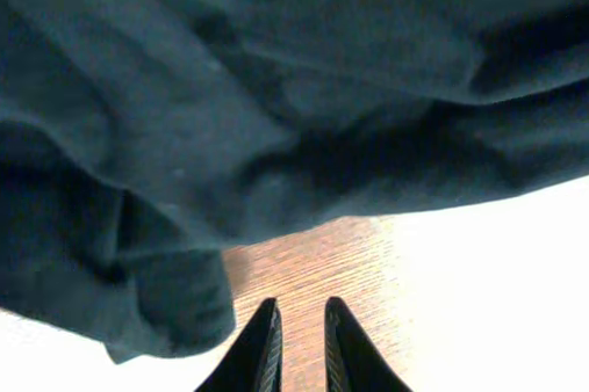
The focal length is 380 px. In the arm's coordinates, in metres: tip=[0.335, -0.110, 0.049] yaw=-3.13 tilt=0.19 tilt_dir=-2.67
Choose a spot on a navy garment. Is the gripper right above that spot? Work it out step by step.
Navy garment: at (185, 114)
Spot straight below the gripper: (283, 233)
Error right in the image ≈ -0.029 m
Error up in the image ≈ 0.043 m
Image right, in the arm's axes = (cos(yaw), sin(yaw)) = (cos(-3.13), sin(-3.13)) = (-1.000, -0.012)
Image up, in the arm's axes = (-sin(yaw), cos(yaw)) = (0.012, -1.000)
Move = error right · image right + error up · image up = -0.029 · (-1.000, -0.012) + 0.043 · (0.012, -1.000) = (0.030, -0.043) m
Goal = tip + move = (0.335, -0.110) + (0.030, -0.043) = (0.365, -0.153) m
Distance to move = √(0.030² + (-0.043)²) = 0.052 m
Lined up (within 0.02 m)? 0.052 ≥ 0.02, so no
